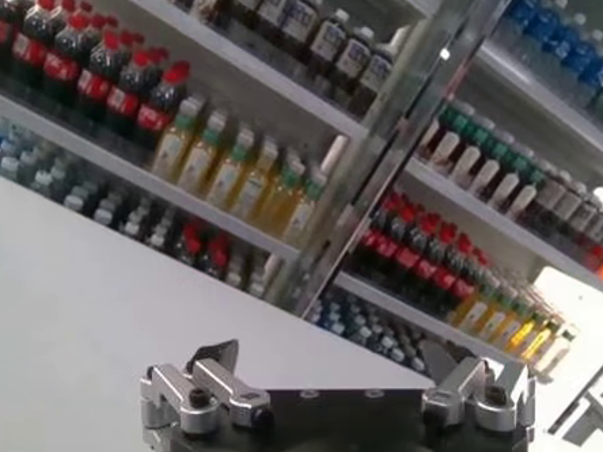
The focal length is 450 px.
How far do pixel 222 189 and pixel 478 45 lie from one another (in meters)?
0.673

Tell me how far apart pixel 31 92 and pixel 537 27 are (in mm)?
1260

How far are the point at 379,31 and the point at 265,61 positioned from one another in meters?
0.399

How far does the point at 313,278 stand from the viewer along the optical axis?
110.6cm

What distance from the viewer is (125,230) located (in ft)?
3.675

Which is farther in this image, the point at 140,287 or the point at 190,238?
the point at 190,238

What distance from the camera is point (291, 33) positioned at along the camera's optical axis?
1.075 m

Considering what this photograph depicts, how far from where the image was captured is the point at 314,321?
1.249 m

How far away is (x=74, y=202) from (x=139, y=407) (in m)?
0.876

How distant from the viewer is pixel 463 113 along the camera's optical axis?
119.9cm

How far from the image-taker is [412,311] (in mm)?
1282

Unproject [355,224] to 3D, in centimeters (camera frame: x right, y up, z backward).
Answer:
(12.7, 0.2, -106.5)

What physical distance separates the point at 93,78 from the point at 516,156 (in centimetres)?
110.5

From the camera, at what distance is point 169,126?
42.36 inches

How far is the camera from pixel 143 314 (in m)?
0.454

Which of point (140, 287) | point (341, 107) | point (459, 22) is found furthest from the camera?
point (341, 107)

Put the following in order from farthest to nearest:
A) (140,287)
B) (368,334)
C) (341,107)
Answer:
1. (368,334)
2. (341,107)
3. (140,287)

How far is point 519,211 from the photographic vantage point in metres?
1.293

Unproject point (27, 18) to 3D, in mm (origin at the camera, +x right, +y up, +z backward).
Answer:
(-577, 437, -958)

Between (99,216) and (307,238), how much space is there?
1.709 ft

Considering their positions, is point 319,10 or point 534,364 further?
point 534,364

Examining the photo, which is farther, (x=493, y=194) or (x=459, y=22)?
(x=493, y=194)

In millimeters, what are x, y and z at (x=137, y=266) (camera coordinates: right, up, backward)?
(-193, -48, -529)
